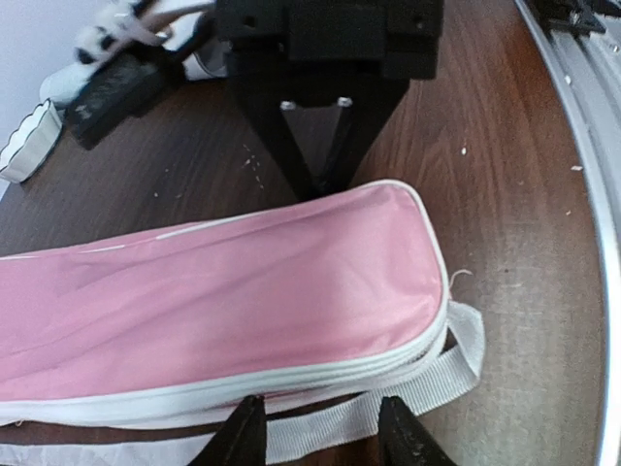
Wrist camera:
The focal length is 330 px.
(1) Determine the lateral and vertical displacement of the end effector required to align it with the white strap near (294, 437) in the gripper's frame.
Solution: left: 12 millimetres, down: 41 millimetres
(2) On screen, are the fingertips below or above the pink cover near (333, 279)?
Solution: below
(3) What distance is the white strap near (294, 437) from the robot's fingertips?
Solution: 45 millimetres
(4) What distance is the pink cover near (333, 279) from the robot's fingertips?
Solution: 57 millimetres
